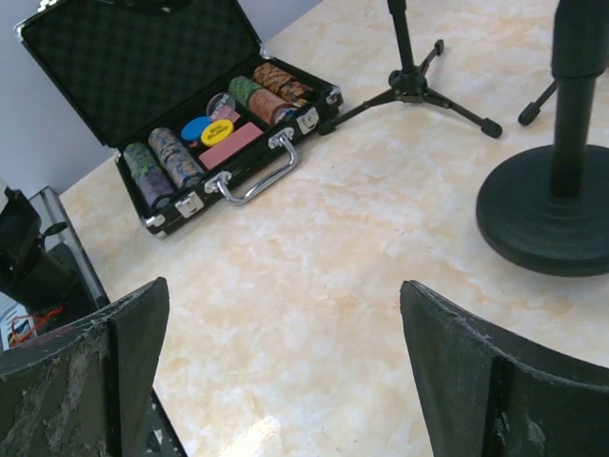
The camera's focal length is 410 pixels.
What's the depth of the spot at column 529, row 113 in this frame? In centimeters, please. Around 41.6 centimeters
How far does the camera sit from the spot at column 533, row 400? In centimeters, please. Around 6.9 centimeters
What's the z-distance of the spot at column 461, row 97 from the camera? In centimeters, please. Around 48.9 centimeters
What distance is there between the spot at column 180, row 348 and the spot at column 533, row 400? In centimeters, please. Around 37.1 centimeters
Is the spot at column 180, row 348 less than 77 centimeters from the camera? Yes
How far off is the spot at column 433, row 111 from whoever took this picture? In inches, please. Around 19.3 inches
